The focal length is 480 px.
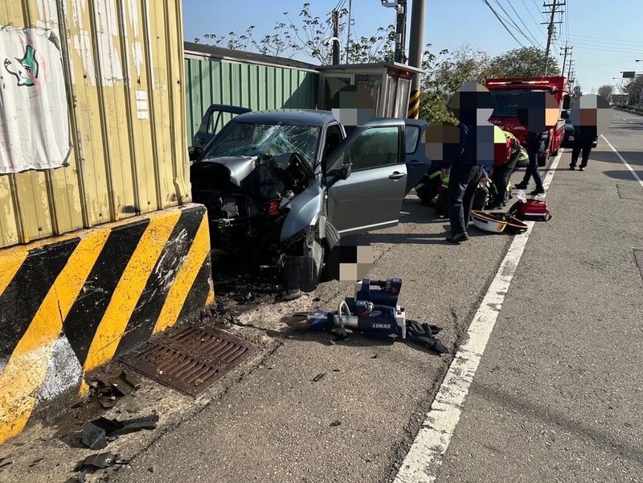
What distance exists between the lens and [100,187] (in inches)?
129

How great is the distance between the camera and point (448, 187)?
24.5ft

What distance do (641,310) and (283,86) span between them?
8403 mm

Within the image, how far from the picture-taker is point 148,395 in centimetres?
321

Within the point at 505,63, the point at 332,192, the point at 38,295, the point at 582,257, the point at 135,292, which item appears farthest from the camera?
the point at 505,63

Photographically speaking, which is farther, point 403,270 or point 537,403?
point 403,270

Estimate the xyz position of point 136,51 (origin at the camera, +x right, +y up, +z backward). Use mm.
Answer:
(-1299, 1327, -3396)

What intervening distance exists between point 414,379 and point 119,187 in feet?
8.21

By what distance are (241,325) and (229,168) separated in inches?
62.6

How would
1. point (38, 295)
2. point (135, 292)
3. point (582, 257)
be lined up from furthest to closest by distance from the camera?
point (582, 257), point (135, 292), point (38, 295)

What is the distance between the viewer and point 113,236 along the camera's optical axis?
10.8 ft

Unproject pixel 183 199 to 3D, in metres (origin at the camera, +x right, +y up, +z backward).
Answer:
(-1.13, 0.35, -3.98)

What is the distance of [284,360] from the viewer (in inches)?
146

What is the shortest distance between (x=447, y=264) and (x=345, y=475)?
3923 millimetres

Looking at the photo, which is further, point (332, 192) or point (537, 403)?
point (332, 192)

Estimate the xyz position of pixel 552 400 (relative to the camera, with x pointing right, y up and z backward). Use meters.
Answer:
(1.57, -1.08, -3.29)

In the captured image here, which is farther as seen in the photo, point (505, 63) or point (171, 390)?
point (505, 63)

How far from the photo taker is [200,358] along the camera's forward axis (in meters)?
3.65

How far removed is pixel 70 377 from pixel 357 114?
482cm

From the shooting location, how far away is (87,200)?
3.19m

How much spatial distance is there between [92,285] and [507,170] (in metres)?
7.68

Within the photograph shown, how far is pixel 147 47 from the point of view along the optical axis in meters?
3.48

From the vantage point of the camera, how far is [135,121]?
346cm
